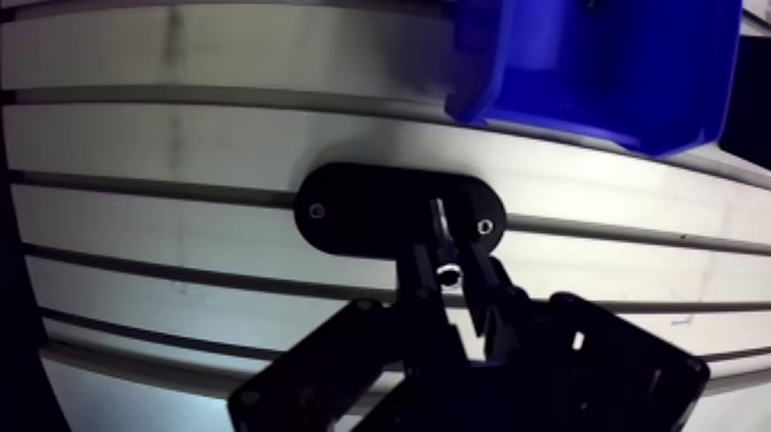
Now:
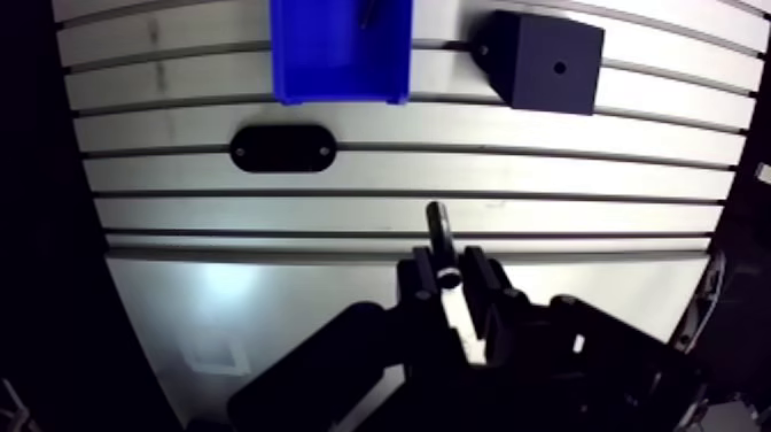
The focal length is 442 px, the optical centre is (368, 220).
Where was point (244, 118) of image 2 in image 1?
[330, 145]
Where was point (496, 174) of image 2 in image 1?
[692, 277]
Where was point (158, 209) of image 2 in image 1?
[135, 295]
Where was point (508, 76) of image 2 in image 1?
out of view
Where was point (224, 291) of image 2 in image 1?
out of view
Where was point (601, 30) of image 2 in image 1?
out of view
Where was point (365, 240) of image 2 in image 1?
hidden
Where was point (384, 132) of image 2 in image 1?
[576, 203]
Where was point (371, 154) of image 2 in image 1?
[547, 239]
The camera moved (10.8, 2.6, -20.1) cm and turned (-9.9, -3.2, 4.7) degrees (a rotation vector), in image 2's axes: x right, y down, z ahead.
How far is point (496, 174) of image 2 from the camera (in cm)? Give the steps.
Same point in image 1: (692, 277)
Lens distortion: too large to triangulate
Estimated depth ≈ 43.1 cm
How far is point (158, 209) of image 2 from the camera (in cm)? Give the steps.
Same point in image 1: (135, 295)
Lens distortion: too large to triangulate
Estimated depth ≈ 45.5 cm
